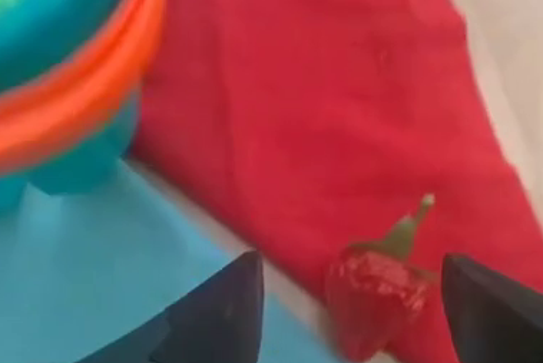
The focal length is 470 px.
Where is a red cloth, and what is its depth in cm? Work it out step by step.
Position in the image: (313, 121)
Opposite edges: (142, 121), (487, 123)
Span in the image = sqrt((487 - 142)**2 + (123 - 121)**2) = 345 px
Physical span ~ 14.1 cm
Distance = focal length * physical span / span in the image = 470 * 14.1 / 345 = 19.2 cm
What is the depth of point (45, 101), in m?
0.08
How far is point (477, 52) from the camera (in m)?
0.21
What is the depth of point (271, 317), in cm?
15.4
